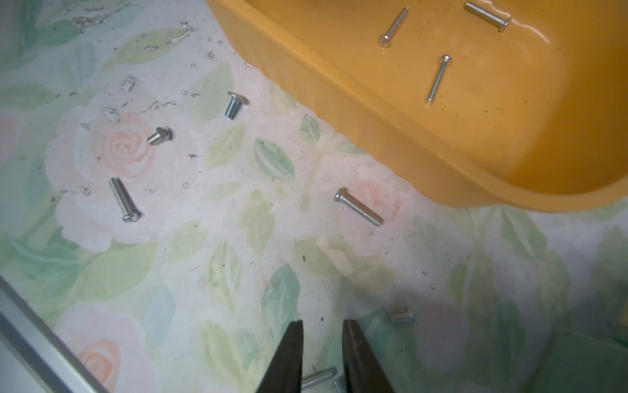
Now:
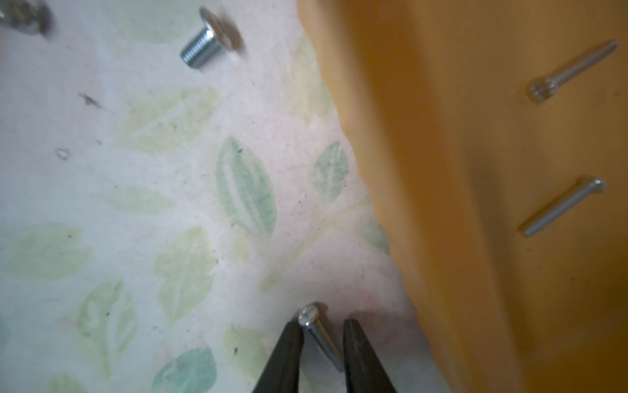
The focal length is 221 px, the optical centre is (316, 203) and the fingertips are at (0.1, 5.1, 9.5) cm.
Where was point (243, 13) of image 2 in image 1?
[244, 90]
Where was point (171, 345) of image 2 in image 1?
[264, 271]
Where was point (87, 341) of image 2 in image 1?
[217, 289]
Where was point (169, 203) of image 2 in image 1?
[238, 184]
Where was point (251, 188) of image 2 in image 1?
[274, 157]
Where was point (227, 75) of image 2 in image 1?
[245, 114]
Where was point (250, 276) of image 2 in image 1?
[293, 204]
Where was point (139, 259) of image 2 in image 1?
[231, 222]
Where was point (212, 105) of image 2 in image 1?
[243, 130]
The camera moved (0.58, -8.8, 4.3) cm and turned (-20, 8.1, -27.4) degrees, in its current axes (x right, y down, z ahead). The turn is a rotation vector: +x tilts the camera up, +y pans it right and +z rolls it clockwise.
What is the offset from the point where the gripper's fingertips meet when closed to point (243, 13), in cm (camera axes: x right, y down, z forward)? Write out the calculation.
Match in image 1: (244, 90)
Lens distortion: small
With the camera's turn undone = (244, 90) rotated by (20, -8.1, 27.4) degrees = (286, -84)
Shift in y = -84 − 13 = -97 px
Pixels from centre = -84 − 203 = -287 px
Depth = (focal length × move down − pixels from centre × move ahead) ÷ shift = (221 × (-8.8) − (-287) × 4.3) ÷ (-97) = (-1944.8 − (-1234.1)) ÷ (-97) = -710.7 ÷ (-97) = 7.3 cm
Right of the camera ≈ -2.4 cm
Down from the camera ≈ -5.9 cm
Offset = (right, down, depth) − fingertips = (-2.4, -5.9, 7.3) − (0.1, 5.1, 9.5) = (-2.5, -11.0, -2.2) cm
Is that point where the fingertips would close? no
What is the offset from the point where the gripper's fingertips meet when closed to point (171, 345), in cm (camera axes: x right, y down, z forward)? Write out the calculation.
Match in image 1: (264, 271)
Lens distortion: small
With the camera's turn undone = (264, 271) rotated by (20, -8.1, 27.4) degrees = (224, 156)
Shift in y = 156 − 345 = -189 px
Pixels from centre = 156 − 203 = -47 px
Depth = (focal length × move down − pixels from centre × move ahead) ÷ shift = (221 × (-8.8) − (-47) × 4.3) ÷ (-189) = (-1944.8 − (-202.1)) ÷ (-189) = -1742.7 ÷ (-189) = 9.2 cm
Right of the camera ≈ -6.1 cm
Down from the camera ≈ 5.5 cm
Offset = (right, down, depth) − fingertips = (-6.1, 5.5, 9.2) − (0.1, 5.1, 9.5) = (-6.2, 0.4, -0.3) cm
Is that point where the fingertips would close? no
